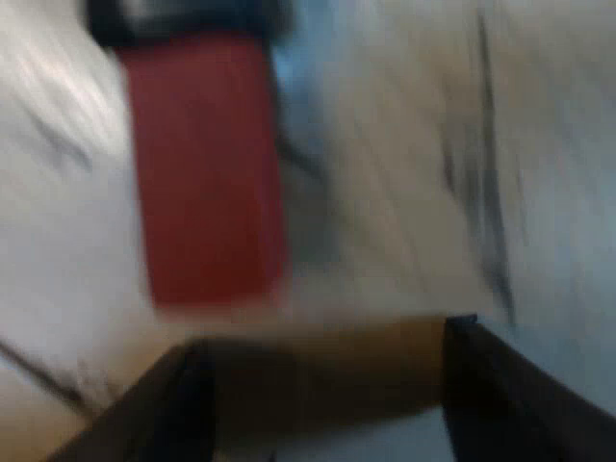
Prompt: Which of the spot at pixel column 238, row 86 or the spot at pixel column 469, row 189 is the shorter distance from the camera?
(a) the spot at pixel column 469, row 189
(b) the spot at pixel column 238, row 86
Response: b

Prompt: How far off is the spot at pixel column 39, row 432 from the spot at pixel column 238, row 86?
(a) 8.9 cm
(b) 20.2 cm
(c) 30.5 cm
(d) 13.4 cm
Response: a

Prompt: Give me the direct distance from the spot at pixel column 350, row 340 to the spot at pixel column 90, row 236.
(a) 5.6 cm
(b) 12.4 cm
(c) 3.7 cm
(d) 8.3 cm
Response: a

